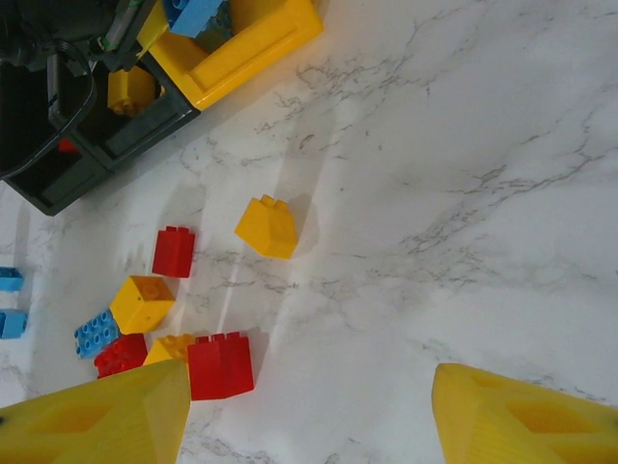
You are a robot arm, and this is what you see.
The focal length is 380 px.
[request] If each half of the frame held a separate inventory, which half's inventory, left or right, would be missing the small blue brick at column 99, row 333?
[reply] Right
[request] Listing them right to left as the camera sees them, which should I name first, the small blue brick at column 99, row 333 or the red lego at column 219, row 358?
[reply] The red lego
